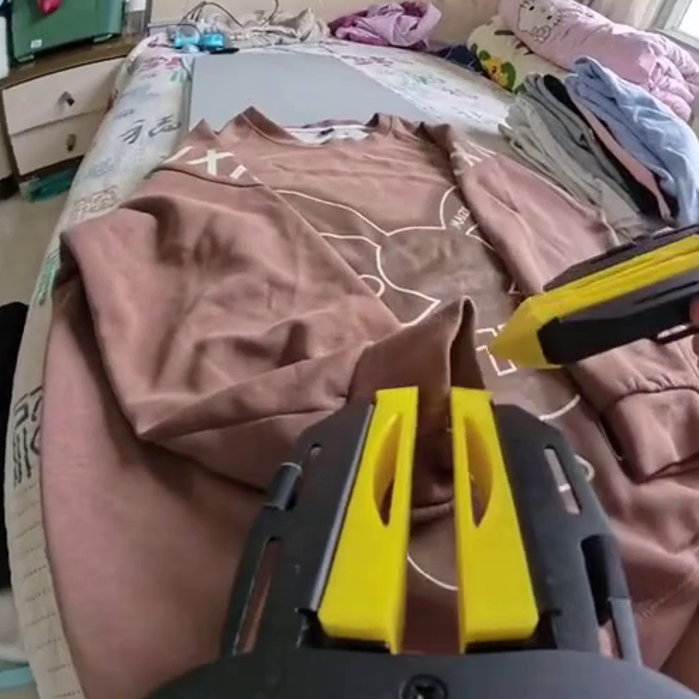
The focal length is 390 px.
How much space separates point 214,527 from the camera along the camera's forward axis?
0.197m

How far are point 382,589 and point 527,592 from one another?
0.026 metres

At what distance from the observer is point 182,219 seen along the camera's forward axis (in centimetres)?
38.3

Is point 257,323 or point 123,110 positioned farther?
point 123,110

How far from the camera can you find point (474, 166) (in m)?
0.536

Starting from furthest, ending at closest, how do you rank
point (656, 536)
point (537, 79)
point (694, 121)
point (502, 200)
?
point (694, 121), point (537, 79), point (502, 200), point (656, 536)

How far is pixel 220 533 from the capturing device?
19.5 centimetres

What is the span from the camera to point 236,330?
0.293 m

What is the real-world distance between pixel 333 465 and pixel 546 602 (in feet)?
0.183

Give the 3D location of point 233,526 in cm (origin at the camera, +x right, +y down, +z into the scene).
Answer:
(-6.6, 9.2, 19.7)

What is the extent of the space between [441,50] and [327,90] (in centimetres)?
143.7

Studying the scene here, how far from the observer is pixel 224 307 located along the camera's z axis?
0.308m

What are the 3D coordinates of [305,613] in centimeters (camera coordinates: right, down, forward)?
(-1.0, 4.6, 6.1)

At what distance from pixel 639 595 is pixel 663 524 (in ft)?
0.201

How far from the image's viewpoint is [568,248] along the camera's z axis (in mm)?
440

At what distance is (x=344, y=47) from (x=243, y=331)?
1732mm

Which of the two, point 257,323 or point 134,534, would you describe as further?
point 257,323

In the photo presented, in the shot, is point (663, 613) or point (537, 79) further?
point (537, 79)

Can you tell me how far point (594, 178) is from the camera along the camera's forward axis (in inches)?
24.08

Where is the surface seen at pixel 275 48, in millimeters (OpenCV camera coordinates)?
(-333, -1128, 1267)

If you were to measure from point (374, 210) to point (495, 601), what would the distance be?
0.430 metres

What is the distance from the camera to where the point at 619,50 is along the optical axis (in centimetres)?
94.8

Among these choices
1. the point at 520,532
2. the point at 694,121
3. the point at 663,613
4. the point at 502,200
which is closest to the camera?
the point at 520,532
